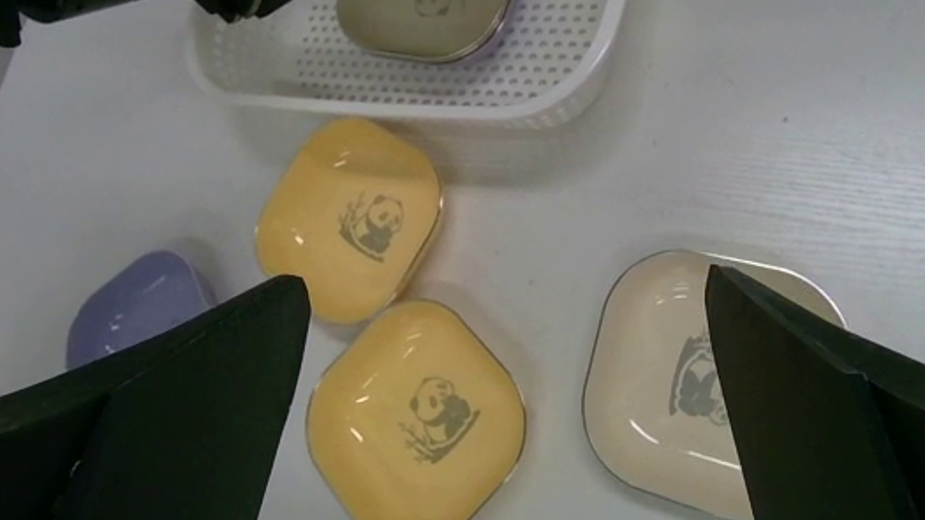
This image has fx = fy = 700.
**Tell me: which way should the gripper move sideways to avoid the yellow plate at 414,415, left or right?**
right

**Would the gripper fingertips overshoot the yellow plate at 414,415 given a forward move of 0.06 metres?**
no

